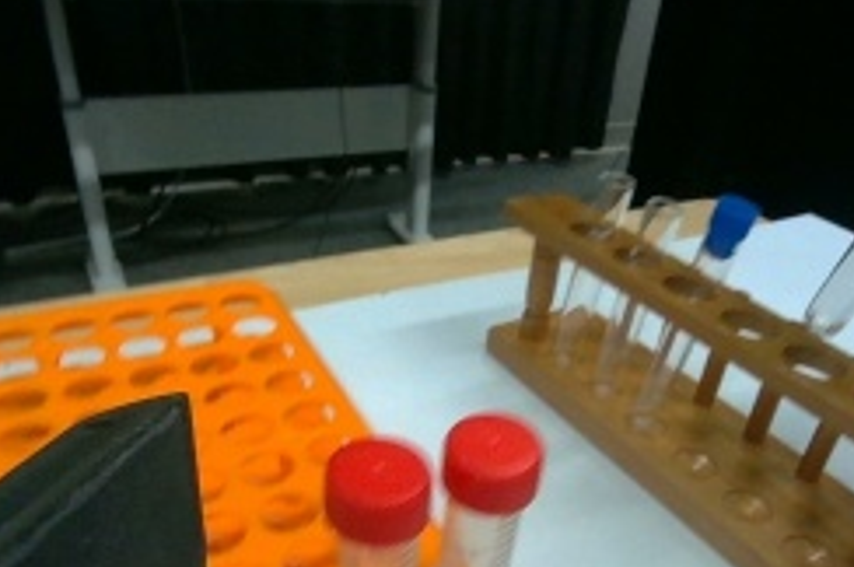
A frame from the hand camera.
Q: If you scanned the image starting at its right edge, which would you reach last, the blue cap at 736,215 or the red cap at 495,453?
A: the red cap
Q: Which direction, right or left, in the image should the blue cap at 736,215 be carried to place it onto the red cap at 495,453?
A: left
